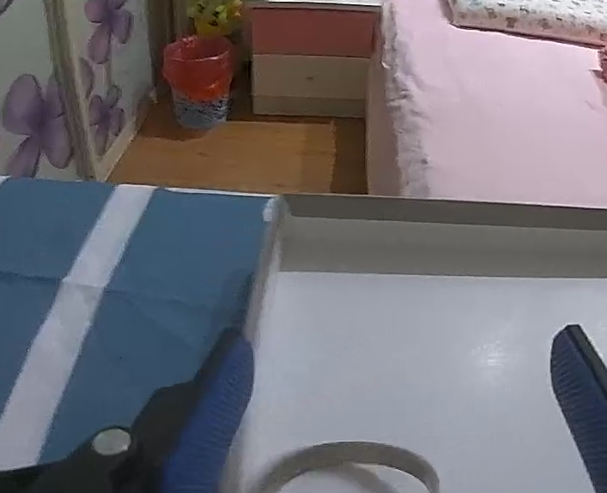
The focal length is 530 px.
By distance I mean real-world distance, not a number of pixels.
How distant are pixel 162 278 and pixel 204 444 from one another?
20.3 cm

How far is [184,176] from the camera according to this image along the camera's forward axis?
1667mm

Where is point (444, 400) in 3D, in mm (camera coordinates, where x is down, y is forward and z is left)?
(69, 219, -59)

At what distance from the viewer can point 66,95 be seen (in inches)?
54.15

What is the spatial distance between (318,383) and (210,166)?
1.542 meters

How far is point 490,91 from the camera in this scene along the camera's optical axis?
3.847ft

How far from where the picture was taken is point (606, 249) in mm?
274

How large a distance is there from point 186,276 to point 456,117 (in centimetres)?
92.1

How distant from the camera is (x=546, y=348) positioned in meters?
0.237

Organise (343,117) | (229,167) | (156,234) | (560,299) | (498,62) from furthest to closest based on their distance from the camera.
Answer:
(343,117) → (229,167) → (498,62) → (156,234) → (560,299)

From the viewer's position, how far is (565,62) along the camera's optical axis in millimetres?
1341

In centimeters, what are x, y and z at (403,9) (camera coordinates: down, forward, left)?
(-78.0, 159.2, -31.1)

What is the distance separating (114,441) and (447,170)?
90.5 cm

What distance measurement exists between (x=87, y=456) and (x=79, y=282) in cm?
22.3

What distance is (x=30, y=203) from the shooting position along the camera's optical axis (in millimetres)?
332

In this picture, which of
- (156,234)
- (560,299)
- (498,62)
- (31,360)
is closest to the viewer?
(31,360)

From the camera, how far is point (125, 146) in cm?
178.8

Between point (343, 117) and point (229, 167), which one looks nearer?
point (229, 167)

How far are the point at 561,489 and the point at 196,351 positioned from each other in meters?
0.173

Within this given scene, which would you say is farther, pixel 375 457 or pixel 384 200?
pixel 384 200

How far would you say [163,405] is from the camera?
3.47 inches

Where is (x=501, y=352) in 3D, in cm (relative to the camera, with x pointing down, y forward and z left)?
(5.2, 23.6, -9.3)
